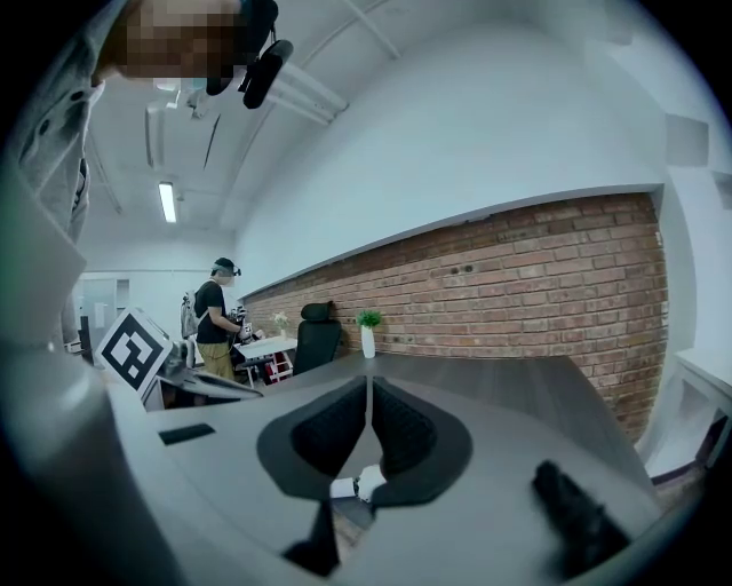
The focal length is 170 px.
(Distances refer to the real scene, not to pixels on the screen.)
Distance (the spot at pixel column 431, row 167, the spot at pixel column 247, row 184):
2.99 meters
farther-by the spot at pixel column 227, row 253 vs the spot at pixel column 325, row 203:
2.09 meters
nearer the camera, the spot at pixel column 431, row 167 or the spot at pixel column 259, row 274:
The spot at pixel column 431, row 167
the spot at pixel column 456, row 183 vs the spot at pixel column 247, row 184 nearer:
The spot at pixel column 456, row 183
the spot at pixel column 325, row 203 / the spot at pixel column 456, row 183 distance:
0.97 meters
sensor-to-spot at pixel column 348, row 229 distance:
1.10 meters
